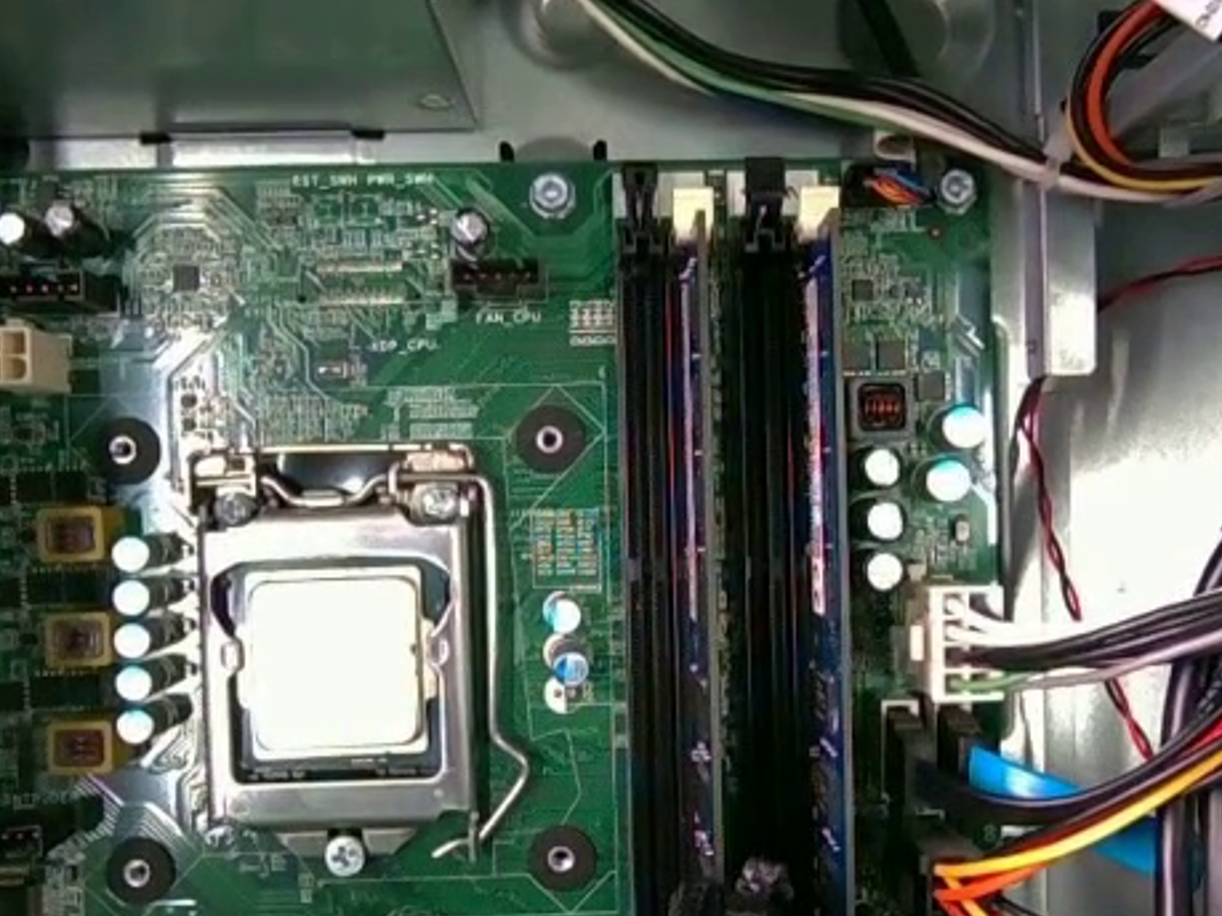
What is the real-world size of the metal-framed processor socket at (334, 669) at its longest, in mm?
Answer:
67 millimeters
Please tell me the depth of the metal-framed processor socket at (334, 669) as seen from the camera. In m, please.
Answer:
0.182 meters
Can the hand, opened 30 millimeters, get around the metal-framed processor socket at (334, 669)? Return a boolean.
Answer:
False
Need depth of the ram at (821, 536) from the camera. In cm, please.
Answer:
17.2 centimeters
